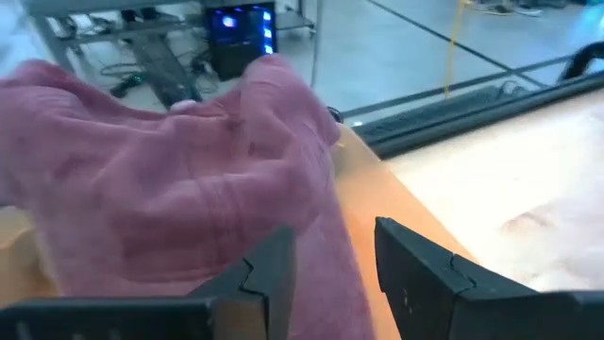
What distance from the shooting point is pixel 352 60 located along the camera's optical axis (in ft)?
8.07

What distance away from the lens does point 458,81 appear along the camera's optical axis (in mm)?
2291

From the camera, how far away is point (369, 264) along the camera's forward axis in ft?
0.79

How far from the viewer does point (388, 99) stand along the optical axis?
2.07m

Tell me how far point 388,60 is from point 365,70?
282 mm

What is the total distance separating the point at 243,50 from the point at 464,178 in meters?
2.05

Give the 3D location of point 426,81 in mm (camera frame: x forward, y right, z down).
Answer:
(2254, 901, -678)

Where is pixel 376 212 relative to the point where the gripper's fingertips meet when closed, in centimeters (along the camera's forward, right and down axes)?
(16.6, 5.4, 1.6)

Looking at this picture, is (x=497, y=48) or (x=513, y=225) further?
(x=497, y=48)

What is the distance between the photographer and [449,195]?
0.30m

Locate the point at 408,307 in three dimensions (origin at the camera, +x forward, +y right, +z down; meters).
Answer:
(0.079, 0.027, 0.035)

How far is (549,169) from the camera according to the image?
329 millimetres

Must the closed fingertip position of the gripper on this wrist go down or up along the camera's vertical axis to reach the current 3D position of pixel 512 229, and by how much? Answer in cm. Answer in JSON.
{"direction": "down", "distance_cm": 3.1}

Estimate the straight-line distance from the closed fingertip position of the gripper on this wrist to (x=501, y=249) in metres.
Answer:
0.22

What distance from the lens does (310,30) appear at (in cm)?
282.5

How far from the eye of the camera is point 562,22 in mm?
3230

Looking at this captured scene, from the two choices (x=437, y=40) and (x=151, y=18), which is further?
(x=437, y=40)

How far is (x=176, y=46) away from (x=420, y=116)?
2224mm

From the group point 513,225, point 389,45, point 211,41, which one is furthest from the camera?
point 389,45

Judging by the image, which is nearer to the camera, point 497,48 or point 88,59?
point 88,59

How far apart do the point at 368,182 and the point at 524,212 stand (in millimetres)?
147

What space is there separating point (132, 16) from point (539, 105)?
2.45 meters

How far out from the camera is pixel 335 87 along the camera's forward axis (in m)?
2.16

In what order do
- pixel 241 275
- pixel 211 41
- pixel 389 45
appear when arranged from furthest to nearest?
pixel 389 45 > pixel 211 41 > pixel 241 275

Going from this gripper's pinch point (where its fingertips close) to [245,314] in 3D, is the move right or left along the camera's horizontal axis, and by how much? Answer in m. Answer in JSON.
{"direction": "left", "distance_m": 0.019}

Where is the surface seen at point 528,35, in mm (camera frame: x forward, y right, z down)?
(2984, 2208, -1361)

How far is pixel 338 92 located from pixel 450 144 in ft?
6.01
